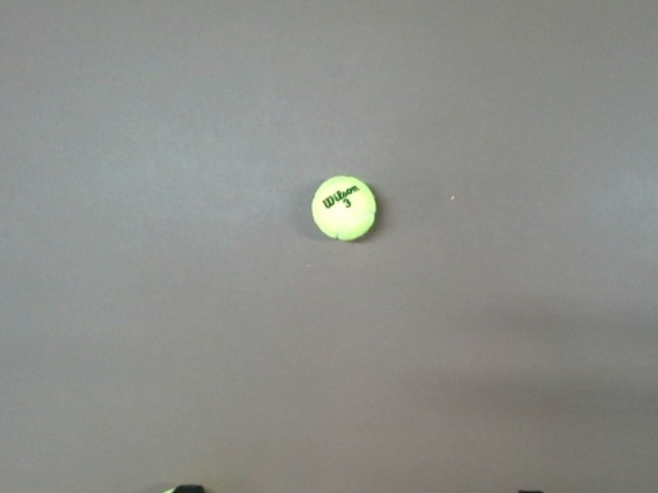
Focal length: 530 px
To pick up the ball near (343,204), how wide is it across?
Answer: Roughly 6.8 cm.
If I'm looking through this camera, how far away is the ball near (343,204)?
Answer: It's 55.1 cm away.
